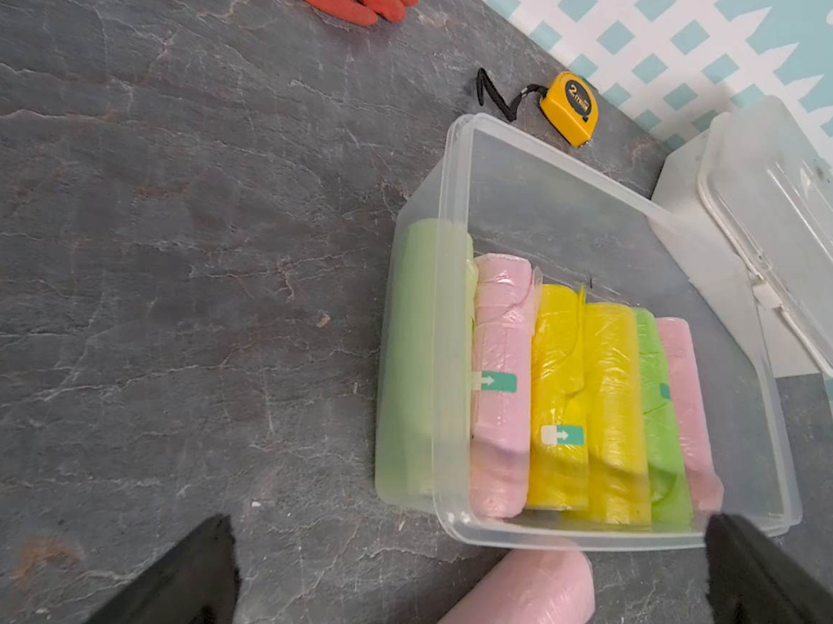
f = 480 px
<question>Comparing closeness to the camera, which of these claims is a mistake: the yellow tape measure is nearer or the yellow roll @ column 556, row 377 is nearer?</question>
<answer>The yellow tape measure is nearer.</answer>
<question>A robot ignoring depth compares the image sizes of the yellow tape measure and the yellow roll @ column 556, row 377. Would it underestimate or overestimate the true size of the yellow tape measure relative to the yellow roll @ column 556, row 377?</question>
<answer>Underestimate.</answer>
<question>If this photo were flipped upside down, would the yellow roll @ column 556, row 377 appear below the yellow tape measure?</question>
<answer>No.</answer>
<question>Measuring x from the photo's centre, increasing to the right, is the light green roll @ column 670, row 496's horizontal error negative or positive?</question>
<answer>Positive.</answer>
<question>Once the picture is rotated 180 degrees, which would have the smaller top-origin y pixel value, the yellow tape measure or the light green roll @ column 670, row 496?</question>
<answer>The light green roll.</answer>
